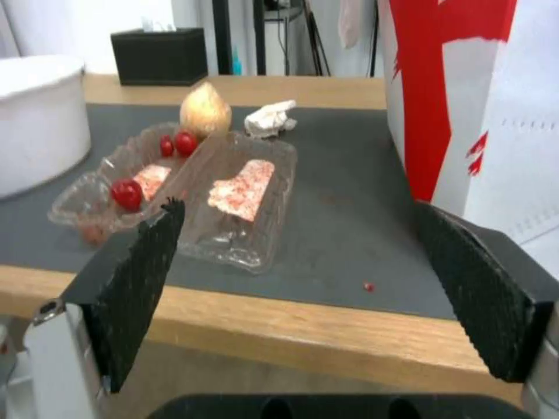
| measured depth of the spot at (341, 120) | 19.4 inches |
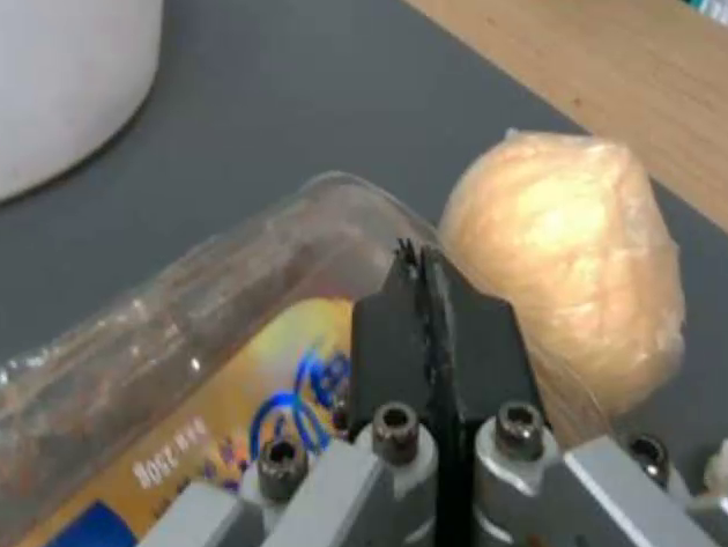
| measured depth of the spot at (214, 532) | 2.9 inches |
